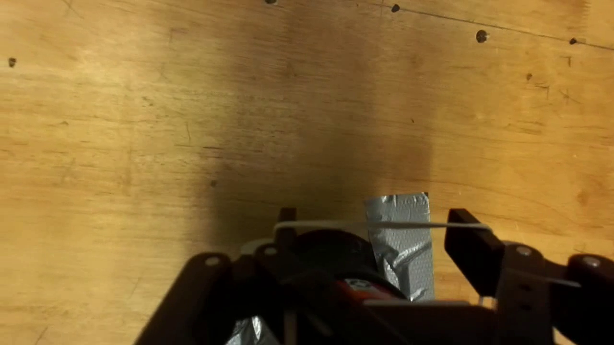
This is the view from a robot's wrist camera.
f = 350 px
- Say how far pixel (89,164) is from pixel (282,41). [mm] Use a full sentence.
- The real-world distance between pixel (89,164) and pixel (282,41) is approximately 150 millimeters.
- Say how far pixel (521,133) is from pixel (526,84). [mm] Use a full sentence.
- The real-world distance between pixel (521,133) and pixel (526,84) is approximately 38 millimeters.
- Say how far pixel (68,230) is from pixel (348,42). [mm] Use a full sentence.
- The real-world distance between pixel (68,230) and pixel (348,42) is approximately 225 millimeters.
- How far into the scene is pixel (526,84), counting from the camera, in mm? Use a full sentence.
- The distance from the camera to pixel (526,84) is 270 millimeters.
- When you look at this photo, can you tell me which of the two, pixel (89,164) or pixel (521,133), is positioned farther away from the camera that took it? Use a full sentence.
- From the camera's viewpoint, the farther of pixel (89,164) and pixel (521,133) is pixel (521,133).
- What's the depth to pixel (282,41), in mm? Use a full sentence.
- From where the picture was taken, pixel (282,41) is about 242 millimeters away.
- What depth would a depth sensor at the camera report for pixel (348,42), in mm? Use a full sentence.
- As far as I can tell, pixel (348,42) is 249 millimeters from the camera.
